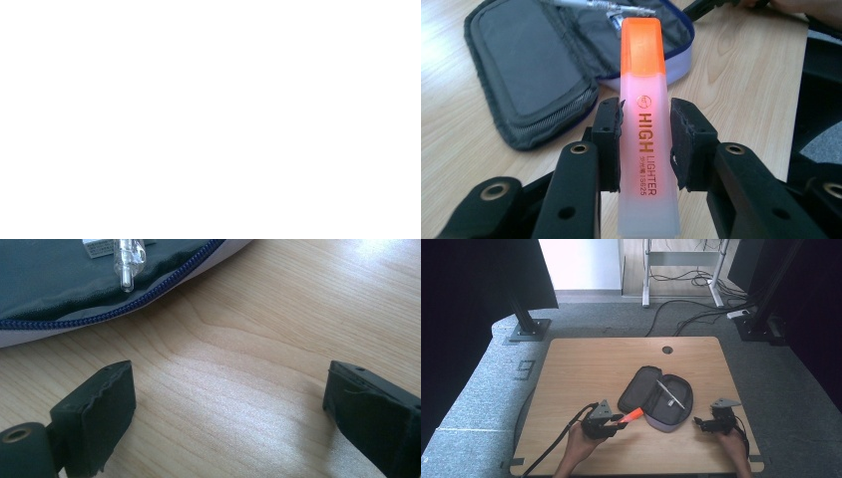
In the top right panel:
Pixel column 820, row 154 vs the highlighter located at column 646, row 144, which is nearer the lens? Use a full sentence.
In the comparison between pixel column 820, row 154 and the highlighter located at column 646, row 144, the closer to the camera is the highlighter located at column 646, row 144.
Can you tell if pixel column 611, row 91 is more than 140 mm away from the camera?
Yes.
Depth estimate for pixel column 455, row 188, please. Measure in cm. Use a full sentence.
Looking through the camera, pixel column 455, row 188 is about 18.1 cm away.
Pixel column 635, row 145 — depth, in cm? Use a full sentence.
The camera is separated from pixel column 635, row 145 by 10.1 cm.
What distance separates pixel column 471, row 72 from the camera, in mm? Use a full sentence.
The range from the camera to pixel column 471, row 72 is 246 mm.
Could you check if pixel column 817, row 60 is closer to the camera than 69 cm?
Yes.
